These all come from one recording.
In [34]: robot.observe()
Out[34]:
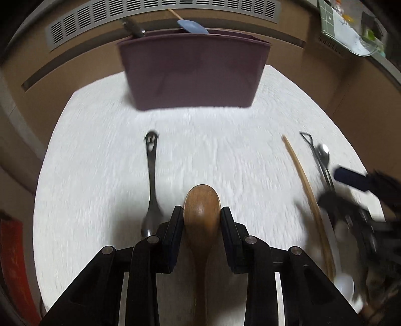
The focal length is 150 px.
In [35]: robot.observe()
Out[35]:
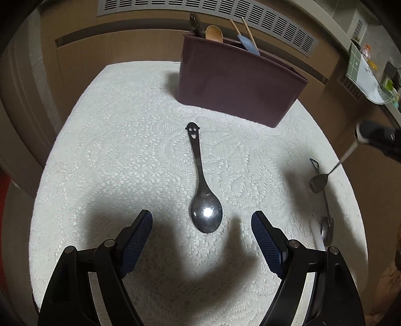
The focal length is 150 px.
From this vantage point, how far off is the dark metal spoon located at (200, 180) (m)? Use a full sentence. The distance between the lens and the dark metal spoon located at (200, 180) is 0.149 m.
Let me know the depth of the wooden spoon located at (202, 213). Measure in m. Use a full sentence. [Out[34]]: The distance between the camera and the wooden spoon located at (202, 213) comes out to 0.108 m.
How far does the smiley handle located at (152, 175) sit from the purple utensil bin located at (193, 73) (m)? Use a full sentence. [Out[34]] Measured in 3D, the distance from the purple utensil bin located at (193, 73) to the smiley handle located at (152, 175) is 0.126 m.
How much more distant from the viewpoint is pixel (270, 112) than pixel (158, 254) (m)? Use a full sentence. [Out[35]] Behind pixel (158, 254), at a greater camera distance, sits pixel (270, 112), by 0.106 m.
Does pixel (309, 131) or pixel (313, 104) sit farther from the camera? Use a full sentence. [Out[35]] Of pixel (309, 131) and pixel (313, 104), the one sitting further away is pixel (313, 104).
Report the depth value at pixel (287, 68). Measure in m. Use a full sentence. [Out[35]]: Pixel (287, 68) has a depth from the camera of 0.196 m.
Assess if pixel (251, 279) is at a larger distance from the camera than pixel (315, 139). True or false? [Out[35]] false
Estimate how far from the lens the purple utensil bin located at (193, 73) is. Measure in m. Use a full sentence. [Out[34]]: The image puts the purple utensil bin located at (193, 73) at a depth of 0.157 m.
